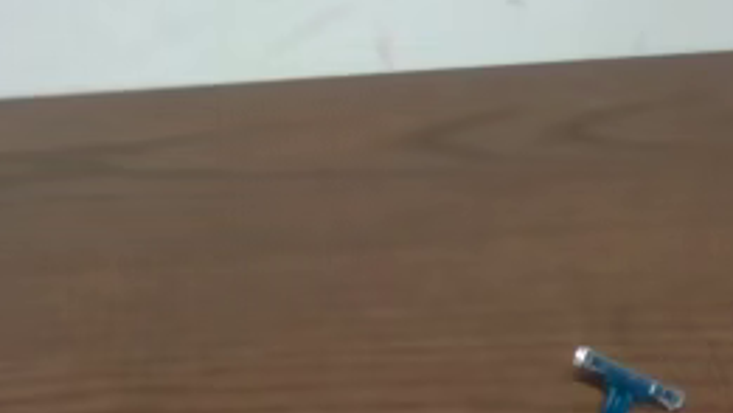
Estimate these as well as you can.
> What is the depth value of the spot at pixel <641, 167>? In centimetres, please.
The depth is 47.7 cm.
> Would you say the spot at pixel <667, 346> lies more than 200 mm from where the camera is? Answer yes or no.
yes
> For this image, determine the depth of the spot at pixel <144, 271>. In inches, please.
I'd estimate 18.3 in.
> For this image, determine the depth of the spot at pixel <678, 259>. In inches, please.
Estimated at 15.9 in.
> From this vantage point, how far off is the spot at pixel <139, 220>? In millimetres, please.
That's 507 mm.
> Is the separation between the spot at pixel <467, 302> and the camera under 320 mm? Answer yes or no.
no
